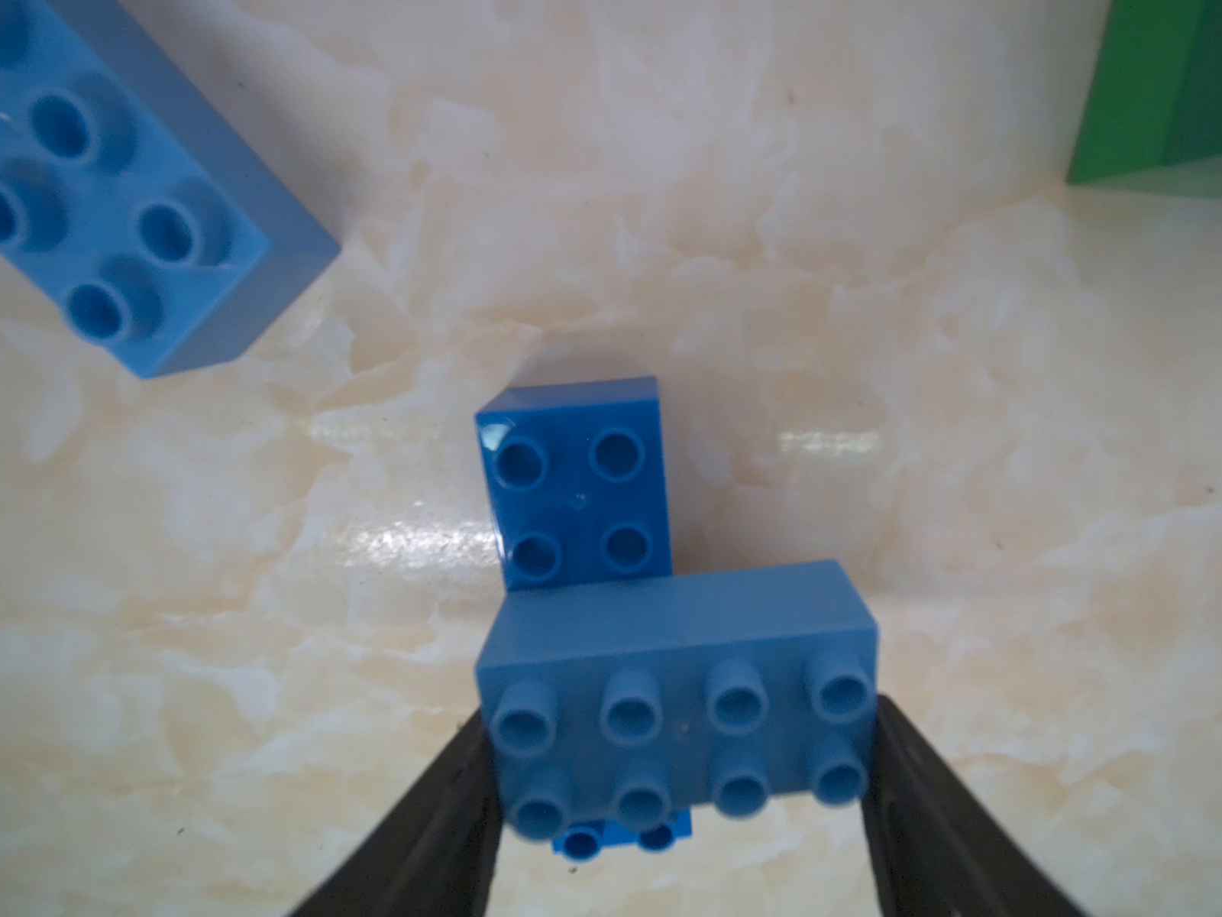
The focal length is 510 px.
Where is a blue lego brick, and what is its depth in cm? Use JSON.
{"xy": [567, 441], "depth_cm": 8.2}
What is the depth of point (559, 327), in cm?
9.6
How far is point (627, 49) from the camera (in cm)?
8.5
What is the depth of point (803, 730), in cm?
8.4
